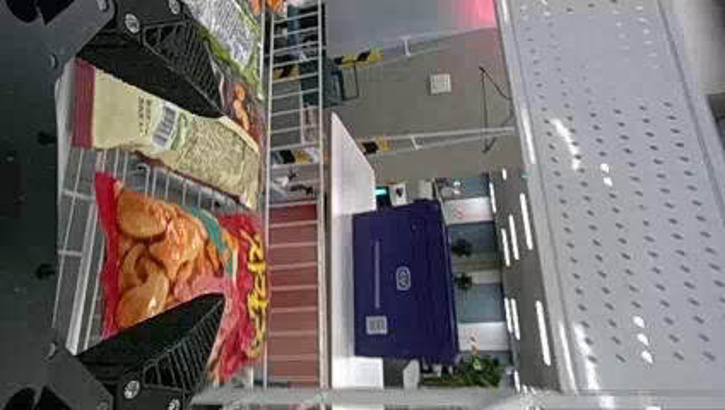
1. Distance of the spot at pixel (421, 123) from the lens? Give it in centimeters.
230cm.
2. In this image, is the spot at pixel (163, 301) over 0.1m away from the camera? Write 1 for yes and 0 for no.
1
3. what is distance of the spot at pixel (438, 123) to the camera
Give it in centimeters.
227cm.
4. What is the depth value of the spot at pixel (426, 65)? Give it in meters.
2.37m.
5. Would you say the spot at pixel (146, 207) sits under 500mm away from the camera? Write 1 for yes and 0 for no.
1
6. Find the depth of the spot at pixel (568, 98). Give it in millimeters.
429mm.
